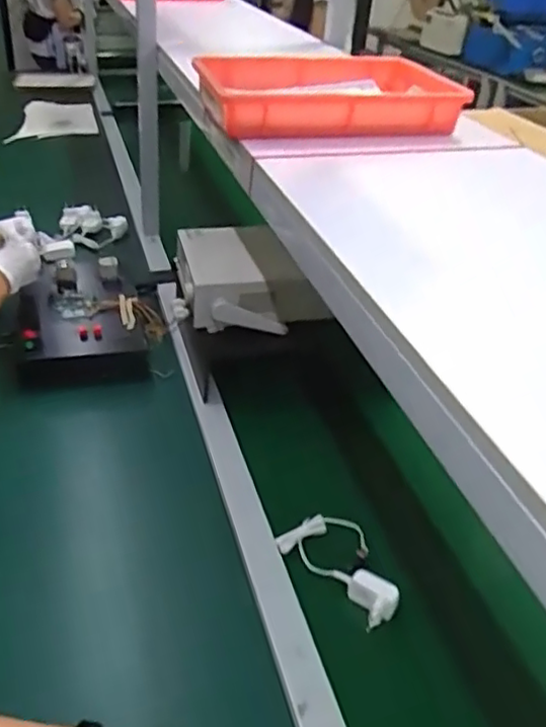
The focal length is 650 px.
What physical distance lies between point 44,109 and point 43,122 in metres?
0.141

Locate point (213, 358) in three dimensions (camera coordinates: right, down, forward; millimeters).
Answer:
(-107, -10, 1143)

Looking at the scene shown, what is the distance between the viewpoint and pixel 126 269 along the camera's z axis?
4.436 feet

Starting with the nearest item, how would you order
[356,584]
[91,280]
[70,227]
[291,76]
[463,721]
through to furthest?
[463,721] < [356,584] < [291,76] < [91,280] < [70,227]

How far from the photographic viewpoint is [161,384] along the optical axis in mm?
1145

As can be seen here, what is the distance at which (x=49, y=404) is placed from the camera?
3.569 ft

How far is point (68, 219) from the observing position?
5.179 ft

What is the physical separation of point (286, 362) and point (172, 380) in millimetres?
205

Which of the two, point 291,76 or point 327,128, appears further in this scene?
point 291,76

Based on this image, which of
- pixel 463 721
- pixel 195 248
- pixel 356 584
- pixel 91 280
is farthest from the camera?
pixel 91 280

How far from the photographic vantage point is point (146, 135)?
152.1 centimetres

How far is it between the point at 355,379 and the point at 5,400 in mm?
596

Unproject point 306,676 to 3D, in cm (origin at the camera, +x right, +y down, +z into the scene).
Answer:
(3.6, 36.3, 78.4)

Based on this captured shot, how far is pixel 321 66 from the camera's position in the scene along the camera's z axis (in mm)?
1104

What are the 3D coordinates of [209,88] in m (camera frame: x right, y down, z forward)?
(-0.101, -0.433, 1.003)

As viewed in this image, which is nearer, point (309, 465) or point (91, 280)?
point (309, 465)

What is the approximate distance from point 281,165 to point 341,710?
677 mm

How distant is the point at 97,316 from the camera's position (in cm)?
120.2

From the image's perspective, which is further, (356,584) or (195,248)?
(195,248)

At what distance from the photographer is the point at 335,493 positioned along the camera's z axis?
119.2cm

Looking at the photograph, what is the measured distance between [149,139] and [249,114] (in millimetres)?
731

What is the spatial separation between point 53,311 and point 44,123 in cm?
136.7

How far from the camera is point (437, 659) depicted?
809 millimetres
